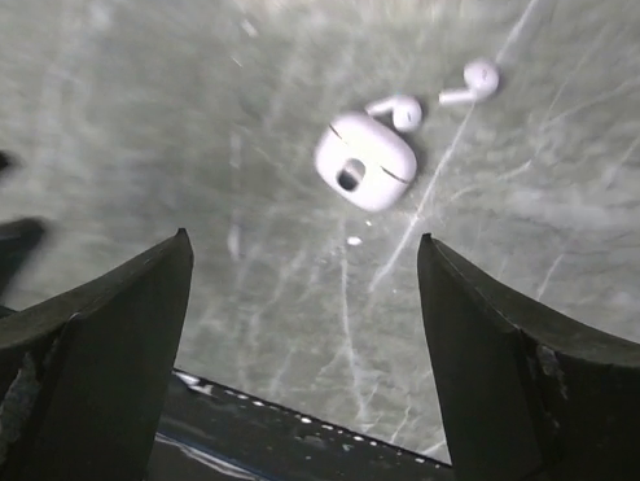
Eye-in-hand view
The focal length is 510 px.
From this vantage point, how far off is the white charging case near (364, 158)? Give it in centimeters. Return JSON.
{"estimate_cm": 27.0}
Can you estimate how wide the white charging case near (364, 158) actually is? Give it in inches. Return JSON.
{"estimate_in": 2.2}
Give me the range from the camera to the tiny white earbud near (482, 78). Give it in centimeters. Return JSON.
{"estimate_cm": 25.0}
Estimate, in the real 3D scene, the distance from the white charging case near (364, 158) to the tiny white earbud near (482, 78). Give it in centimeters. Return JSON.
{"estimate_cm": 7.1}
